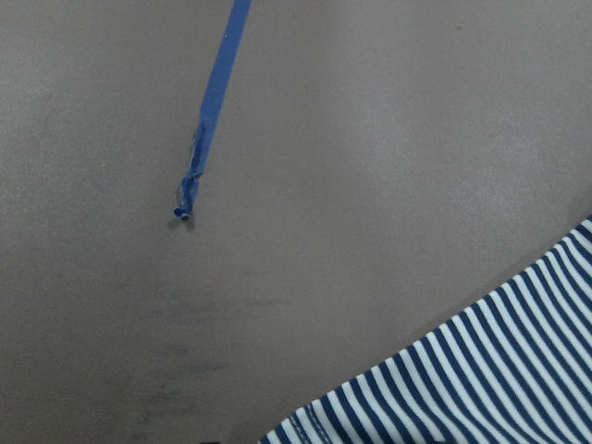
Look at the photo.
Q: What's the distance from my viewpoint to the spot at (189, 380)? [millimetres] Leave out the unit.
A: 160
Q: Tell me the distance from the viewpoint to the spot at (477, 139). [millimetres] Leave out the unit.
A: 206
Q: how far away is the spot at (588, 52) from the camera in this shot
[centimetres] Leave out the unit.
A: 23.0
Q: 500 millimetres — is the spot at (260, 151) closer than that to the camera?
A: yes
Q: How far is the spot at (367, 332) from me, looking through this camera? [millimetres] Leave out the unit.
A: 168
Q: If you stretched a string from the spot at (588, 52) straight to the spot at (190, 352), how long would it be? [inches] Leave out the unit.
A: 9.9
